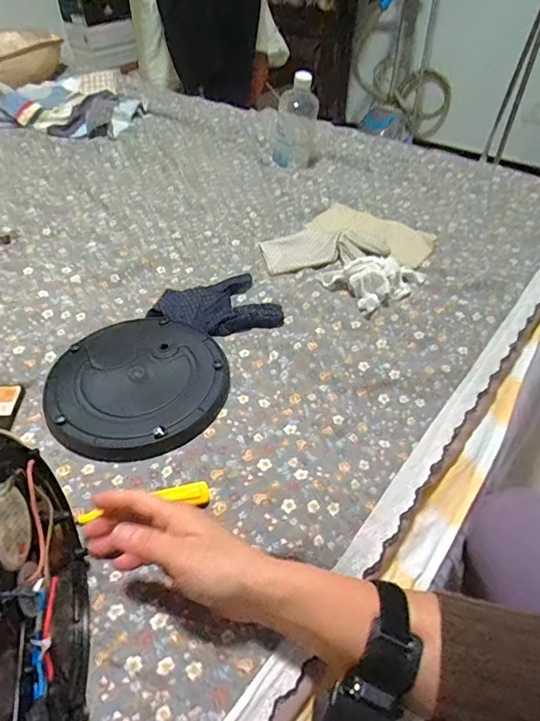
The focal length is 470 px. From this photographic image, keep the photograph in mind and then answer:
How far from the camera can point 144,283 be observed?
2.198 feet

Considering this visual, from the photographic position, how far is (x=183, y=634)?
0.36 meters

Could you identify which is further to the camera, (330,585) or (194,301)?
(194,301)

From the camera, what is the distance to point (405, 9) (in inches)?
74.08

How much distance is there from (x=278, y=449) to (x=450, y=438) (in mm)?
193

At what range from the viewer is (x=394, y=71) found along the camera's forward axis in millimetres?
2112

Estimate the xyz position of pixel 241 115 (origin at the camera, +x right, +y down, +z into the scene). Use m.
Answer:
(-0.068, -0.577, 1.099)

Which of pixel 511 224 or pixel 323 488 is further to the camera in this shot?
pixel 511 224

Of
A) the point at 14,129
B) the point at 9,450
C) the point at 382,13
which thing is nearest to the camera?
the point at 9,450

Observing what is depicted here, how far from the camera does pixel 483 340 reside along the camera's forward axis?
0.58 metres

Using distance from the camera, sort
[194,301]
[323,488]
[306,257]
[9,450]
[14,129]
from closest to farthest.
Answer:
[9,450]
[323,488]
[194,301]
[306,257]
[14,129]

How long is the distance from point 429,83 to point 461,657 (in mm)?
2298

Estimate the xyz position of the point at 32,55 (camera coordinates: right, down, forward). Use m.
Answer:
(-0.654, -0.838, 1.285)

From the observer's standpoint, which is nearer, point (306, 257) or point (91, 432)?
point (91, 432)

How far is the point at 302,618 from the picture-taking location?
33.1 cm

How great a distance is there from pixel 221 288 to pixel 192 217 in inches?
8.45

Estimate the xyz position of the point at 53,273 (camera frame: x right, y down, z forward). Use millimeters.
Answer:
(-304, -123, 657)

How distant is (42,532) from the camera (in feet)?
1.03

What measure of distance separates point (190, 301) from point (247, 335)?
9.5cm

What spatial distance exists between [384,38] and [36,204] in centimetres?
188.6

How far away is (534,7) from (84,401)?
156.8 centimetres

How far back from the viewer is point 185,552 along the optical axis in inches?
12.85

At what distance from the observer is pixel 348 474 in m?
0.46
